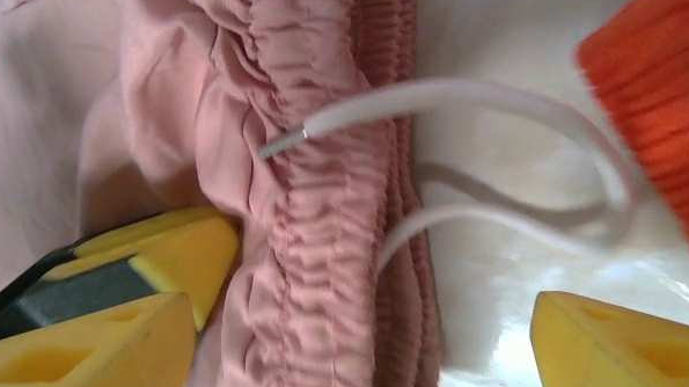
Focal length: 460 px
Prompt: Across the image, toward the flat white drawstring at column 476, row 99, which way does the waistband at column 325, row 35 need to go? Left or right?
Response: right

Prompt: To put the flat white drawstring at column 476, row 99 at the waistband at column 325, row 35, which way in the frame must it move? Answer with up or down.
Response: up

